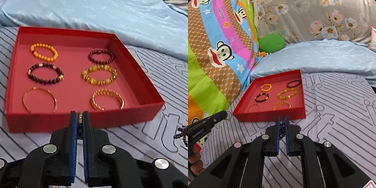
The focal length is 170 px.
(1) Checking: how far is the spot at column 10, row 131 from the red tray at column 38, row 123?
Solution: 4.6 centimetres
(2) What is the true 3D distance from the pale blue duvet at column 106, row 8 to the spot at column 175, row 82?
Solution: 39.3 centimetres
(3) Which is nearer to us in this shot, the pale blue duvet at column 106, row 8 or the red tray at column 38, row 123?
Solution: The red tray
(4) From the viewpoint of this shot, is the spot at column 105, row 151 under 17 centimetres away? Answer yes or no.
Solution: Yes
